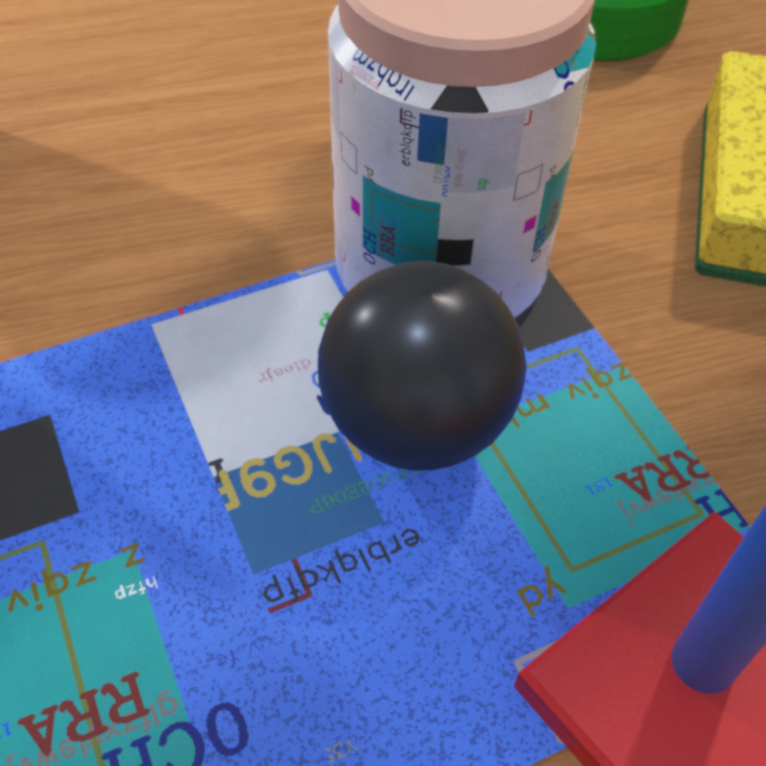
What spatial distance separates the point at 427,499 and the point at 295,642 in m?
0.064

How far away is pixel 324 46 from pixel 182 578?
0.960 ft

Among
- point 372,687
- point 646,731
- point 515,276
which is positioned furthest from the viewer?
point 515,276

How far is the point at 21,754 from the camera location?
0.260 meters

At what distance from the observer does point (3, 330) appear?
0.355 metres

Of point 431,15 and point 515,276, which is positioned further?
point 515,276

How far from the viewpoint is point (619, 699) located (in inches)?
10.13

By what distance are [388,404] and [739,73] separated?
0.810 ft

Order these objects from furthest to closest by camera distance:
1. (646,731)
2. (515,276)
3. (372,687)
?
(515,276) → (372,687) → (646,731)

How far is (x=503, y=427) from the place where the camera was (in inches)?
11.54

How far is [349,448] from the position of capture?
32.4 centimetres

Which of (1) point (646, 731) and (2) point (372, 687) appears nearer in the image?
(1) point (646, 731)

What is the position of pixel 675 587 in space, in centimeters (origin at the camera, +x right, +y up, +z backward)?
(8.6, -6.0, -27.8)

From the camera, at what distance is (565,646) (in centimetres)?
26.6

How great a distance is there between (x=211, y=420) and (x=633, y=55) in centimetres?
28.5

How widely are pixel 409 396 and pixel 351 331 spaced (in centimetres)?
2.7

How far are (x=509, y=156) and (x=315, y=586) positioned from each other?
0.144 m

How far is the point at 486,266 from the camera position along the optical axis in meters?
0.323

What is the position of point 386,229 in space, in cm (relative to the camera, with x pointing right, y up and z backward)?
(0.1, 5.1, -31.6)

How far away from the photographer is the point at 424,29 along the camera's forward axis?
26.2 cm

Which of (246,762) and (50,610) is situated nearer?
(246,762)

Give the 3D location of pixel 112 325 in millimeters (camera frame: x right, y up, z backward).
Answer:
(-102, 22, -357)

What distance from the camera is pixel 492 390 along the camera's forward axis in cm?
27.8
